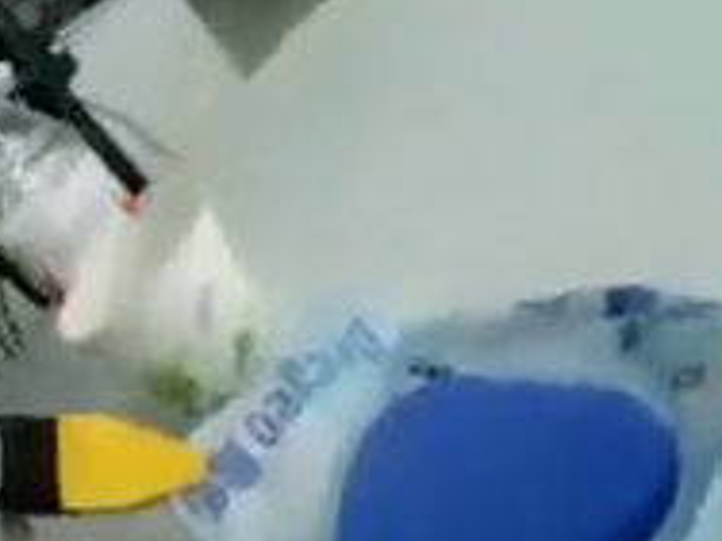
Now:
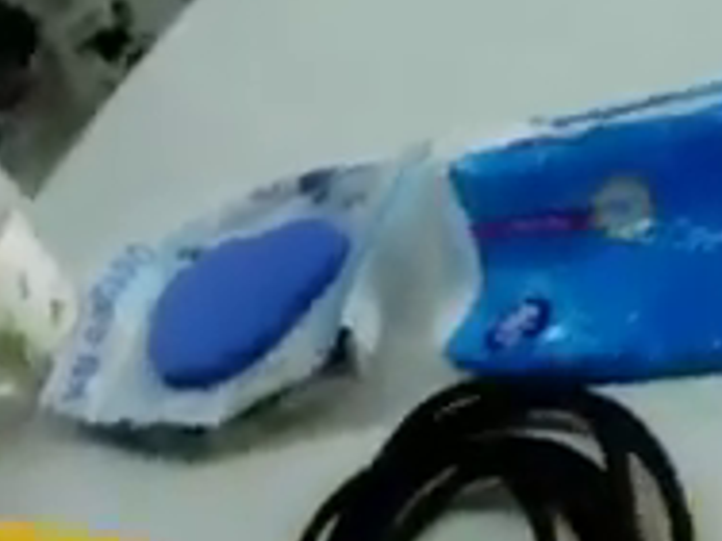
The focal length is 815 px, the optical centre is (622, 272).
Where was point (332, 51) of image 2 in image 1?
[631, 47]
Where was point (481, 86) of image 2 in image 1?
out of view
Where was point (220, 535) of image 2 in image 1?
out of view
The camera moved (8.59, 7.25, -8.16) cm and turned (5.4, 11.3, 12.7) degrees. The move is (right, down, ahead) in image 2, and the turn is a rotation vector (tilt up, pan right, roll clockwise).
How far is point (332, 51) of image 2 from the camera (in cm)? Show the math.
Same point in image 1: (631, 47)
Lens distortion: too large to triangulate
Depth by eye ≈ 46.0 cm
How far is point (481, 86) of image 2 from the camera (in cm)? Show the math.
Same point in image 1: out of view, so can't triangulate
Depth by eye ≈ 34.3 cm
